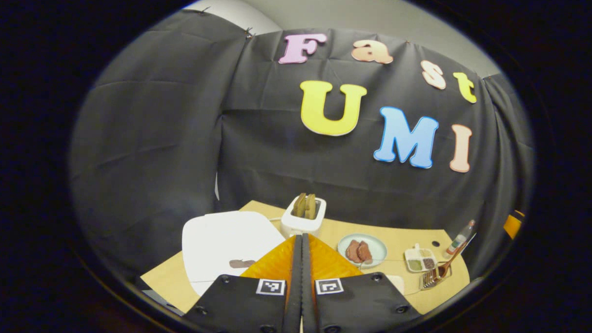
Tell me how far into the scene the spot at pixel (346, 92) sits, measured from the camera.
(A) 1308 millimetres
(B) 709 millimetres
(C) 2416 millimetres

B

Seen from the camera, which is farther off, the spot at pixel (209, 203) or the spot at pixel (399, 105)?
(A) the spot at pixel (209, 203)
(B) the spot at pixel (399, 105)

A

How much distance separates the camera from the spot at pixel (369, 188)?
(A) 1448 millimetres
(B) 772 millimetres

B

